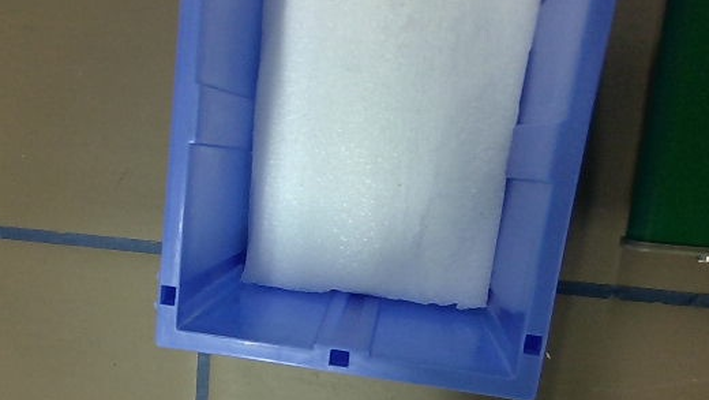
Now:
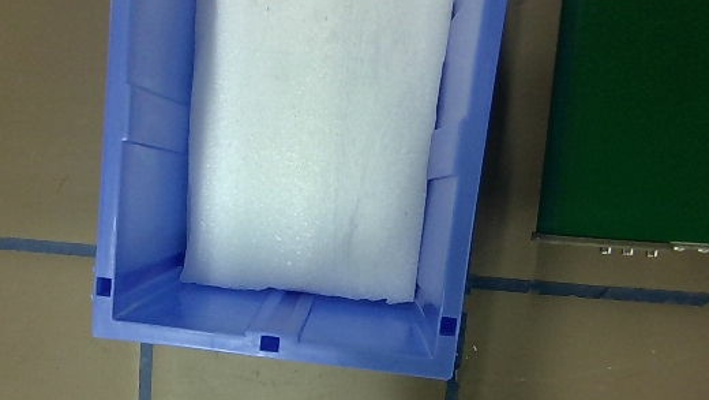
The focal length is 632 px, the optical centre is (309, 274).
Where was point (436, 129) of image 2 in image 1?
[520, 124]
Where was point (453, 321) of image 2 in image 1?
[538, 339]
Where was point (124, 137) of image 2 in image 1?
[192, 139]
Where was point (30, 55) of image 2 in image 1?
[90, 43]
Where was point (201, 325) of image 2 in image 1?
[266, 336]
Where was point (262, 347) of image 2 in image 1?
[331, 362]
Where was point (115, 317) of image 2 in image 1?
[179, 326]
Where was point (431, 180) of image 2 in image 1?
[511, 180]
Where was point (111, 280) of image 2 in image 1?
[175, 288]
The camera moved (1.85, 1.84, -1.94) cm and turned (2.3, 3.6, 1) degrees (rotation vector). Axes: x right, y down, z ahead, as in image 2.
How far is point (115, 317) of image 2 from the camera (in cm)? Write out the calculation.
Match in image 1: (179, 326)
Lens distortion: small
Without the rotation = (179, 326) rotated by (-2.3, -3.6, -1) degrees = (138, 355)
Disparity in y = 355 − 317 = 38 px
Pixels from centre = 355 − 274 = 81 px
Depth = (focal length × move down − pixels from centre × move ahead) ÷ disparity = (632 × 1.84 − 81 × (-1.94)) ÷ 38 = (1162.88 − (-157.14)) ÷ 38 = 1320.02 ÷ 38 = 34.7 cm
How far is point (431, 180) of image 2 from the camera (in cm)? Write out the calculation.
Match in image 1: (511, 180)
Lens distortion: small
Without the rotation = (511, 180) rotated by (-2.3, -3.6, -1) degrees = (466, 204)
Disparity in x = 466 − 431 = 35 px
Pixels from centre = 466 − 309 = 157 px
Depth = (focal length × move right − pixels from centre × move ahead) ÷ disparity = (632 × 1.85 − 157 × (-1.94)) ÷ 35 = (1169.2 − (-304.58)) ÷ 35 = 1473.78 ÷ 35 = 42.1 cm
